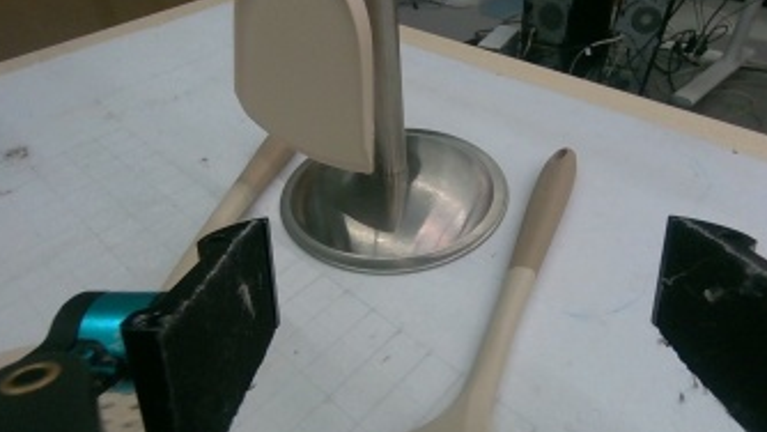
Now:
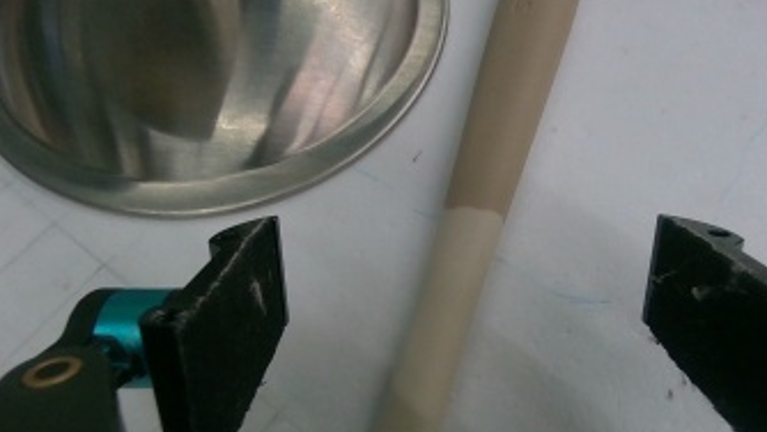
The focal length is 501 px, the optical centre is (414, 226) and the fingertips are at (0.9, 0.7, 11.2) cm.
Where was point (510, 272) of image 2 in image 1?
[541, 303]
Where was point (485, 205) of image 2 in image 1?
[526, 266]
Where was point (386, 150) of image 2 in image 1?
[479, 251]
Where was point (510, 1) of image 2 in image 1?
[538, 190]
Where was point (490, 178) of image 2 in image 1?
[528, 256]
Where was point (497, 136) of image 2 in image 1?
[532, 241]
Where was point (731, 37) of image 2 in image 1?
[654, 209]
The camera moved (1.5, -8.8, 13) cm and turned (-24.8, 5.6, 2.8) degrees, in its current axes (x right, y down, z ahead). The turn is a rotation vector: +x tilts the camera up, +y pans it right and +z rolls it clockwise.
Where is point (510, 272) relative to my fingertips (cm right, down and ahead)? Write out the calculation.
In image 1: (541, 303)
Lens distortion: small
Corrected for the turn = (541, 303) rotated by (24.8, -5.6, -2.8) degrees = (491, 77)
Parallax in y = 77 - 272 = -195 px
Pixels from centre = 77 - 226 = -149 px
Depth = (focal length · move down - pixels from centre · move ahead) / parallax = (501 · (-8.8) - (-149) · 13) / (-195) = (-4408.8 - (-1937)) / (-195) = -2471.8 / (-195) = 12.7 cm
Right of the camera = (x - centre x) · depth / focal length = (510 - 414) · 12.7 / 501 = 2.4 cm
Down from the camera = (y - centre y) · depth / focal length = (272 - 226) · 12.7 / 501 = 1.2 cm
From the fingertips = (right, down, depth) - fingertips = (2.4, 1.2, 12.7) - (0.9, 0.7, 11.2) = (1.5, 0.5, 1.5) cm
Between the fingers? maybe
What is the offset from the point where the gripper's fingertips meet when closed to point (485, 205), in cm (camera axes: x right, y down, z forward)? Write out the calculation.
In image 1: (526, 266)
Lens distortion: small
Corrected for the turn = (526, 266) rotated by (24.8, -5.6, -2.8) degrees = (477, 38)
Parallax in y = 38 - 205 = -167 px
Pixels from centre = 38 - 226 = -188 px
Depth = (focal length · move down - pixels from centre · move ahead) / parallax = (501 · (-8.8) - (-188) · 13) / (-167) = (-4408.8 - (-2444)) / (-167) = -1964.8 / (-167) = 11.8 cm
Right of the camera = (x - centre x) · depth / focal length = (485 - 414) · 11.8 / 501 = 1.7 cm
Down from the camera = (y - centre y) · depth / focal length = (205 - 226) · 11.8 / 501 = -0.5 cm
From the fingertips = (right, down, depth) - fingertips = (1.7, -0.5, 11.8) - (0.9, 0.7, 11.2) = (0.8, -1.2, 0.6) cm
Between the fingers? maybe
